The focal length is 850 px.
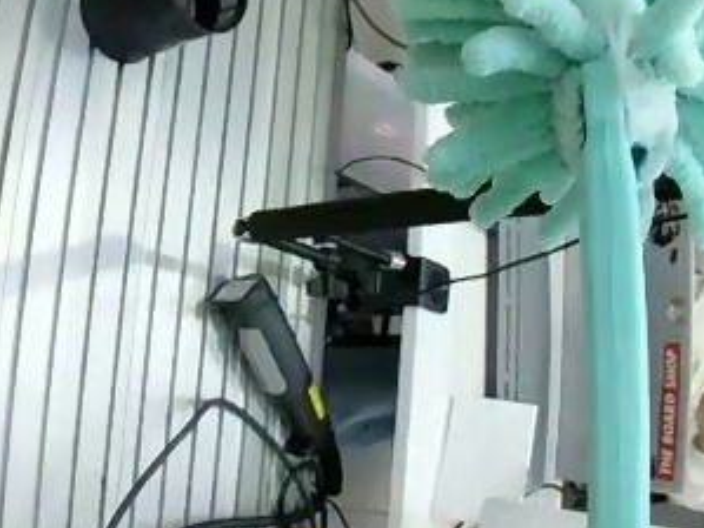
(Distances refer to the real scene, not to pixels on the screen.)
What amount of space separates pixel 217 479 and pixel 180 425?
0.051m

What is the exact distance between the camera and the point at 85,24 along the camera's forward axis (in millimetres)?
517

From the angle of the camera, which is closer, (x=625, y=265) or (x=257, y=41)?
(x=625, y=265)

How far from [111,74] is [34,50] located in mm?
59

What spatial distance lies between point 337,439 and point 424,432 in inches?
3.61

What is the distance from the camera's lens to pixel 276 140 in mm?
670

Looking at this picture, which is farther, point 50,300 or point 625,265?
point 50,300

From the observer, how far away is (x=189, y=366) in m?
0.569

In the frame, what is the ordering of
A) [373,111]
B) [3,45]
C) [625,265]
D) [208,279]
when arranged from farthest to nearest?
[373,111] > [208,279] > [3,45] > [625,265]

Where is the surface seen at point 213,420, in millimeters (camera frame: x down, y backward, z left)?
(108, -574, 96)

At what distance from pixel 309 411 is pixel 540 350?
1.282 ft

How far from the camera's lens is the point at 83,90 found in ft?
1.698

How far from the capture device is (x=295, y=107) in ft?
2.271

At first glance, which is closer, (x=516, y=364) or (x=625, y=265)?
(x=625, y=265)

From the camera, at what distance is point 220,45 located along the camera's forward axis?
0.619m

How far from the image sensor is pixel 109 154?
53.1 centimetres

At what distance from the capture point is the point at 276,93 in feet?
2.213

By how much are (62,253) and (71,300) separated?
0.029 meters

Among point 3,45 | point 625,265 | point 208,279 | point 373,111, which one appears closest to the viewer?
point 625,265

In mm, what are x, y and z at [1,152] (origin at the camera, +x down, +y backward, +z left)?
(-69, -462, 200)

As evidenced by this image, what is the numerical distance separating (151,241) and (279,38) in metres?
0.223

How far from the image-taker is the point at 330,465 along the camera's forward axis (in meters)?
0.654

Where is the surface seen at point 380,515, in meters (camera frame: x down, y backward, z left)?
(0.214, -0.708, -0.027)
